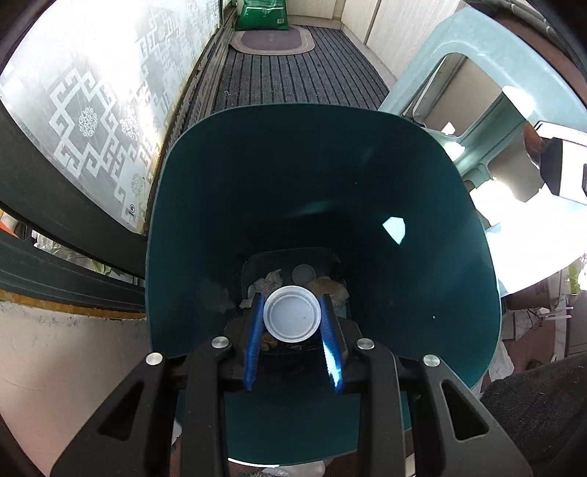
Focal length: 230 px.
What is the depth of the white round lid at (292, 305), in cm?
12.3
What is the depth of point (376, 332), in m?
0.28
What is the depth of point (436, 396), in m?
0.04
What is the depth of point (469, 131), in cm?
31.6
